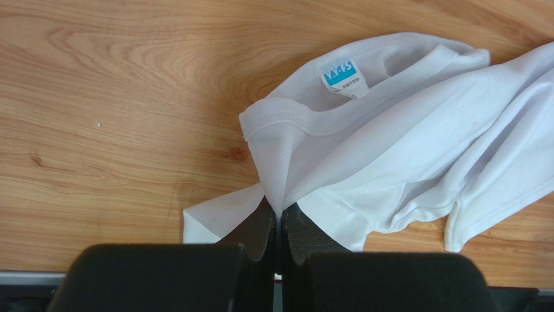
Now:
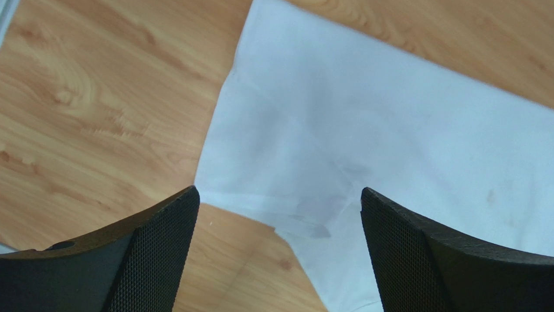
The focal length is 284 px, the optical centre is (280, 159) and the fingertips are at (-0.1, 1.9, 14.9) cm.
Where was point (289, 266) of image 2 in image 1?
[243, 155]
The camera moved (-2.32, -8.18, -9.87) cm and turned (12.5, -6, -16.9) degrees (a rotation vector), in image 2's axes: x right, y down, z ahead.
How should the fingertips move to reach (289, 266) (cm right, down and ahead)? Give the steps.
In image 1: (243, 155)
Lens distortion: small
Corrected for the turn = (243, 155) rotated by (-12.5, 6, 16.9) degrees = (266, 210)
Disparity in y = 210 - 266 = -56 px
Pixels from centre = 210 - 159 = 51 px
Depth = (focal length * move down - pixels from centre * move ahead) / disparity = (284 * (-8.18) - 51 * (-9.87)) / (-56) = (-2323.12 - (-503.37)) / (-56) = -1819.75 / (-56) = 32.5 cm
Right of the camera: about 1.0 cm
Down from the camera: about 12.4 cm
Offset = (right, down, depth) - fingertips = (1.0, 12.4, 32.5) - (-0.1, 1.9, 14.9) = (1.1, 10.5, 17.6) cm
Between the fingers? no
